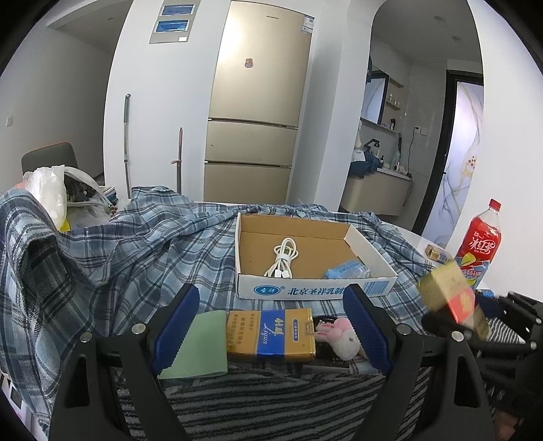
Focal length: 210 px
In terms of distance to the camera, which is greater: the spot at pixel x=188, y=242 or the spot at pixel x=231, y=149? Answer in a sentence. -> Between the spot at pixel x=188, y=242 and the spot at pixel x=231, y=149, the more distant from the lens is the spot at pixel x=231, y=149.
How much farther from the camera is the spot at pixel x=122, y=159 than the spot at pixel x=234, y=141? Round it. Answer in a sentence. -> Relative to the spot at pixel x=234, y=141, the spot at pixel x=122, y=159 is further back by 23 cm.
the spot at pixel x=329, y=163 or the spot at pixel x=412, y=166 nearer to camera
Answer in a sentence. -> Of the spot at pixel x=329, y=163 and the spot at pixel x=412, y=166, the lower depth value goes to the spot at pixel x=329, y=163.
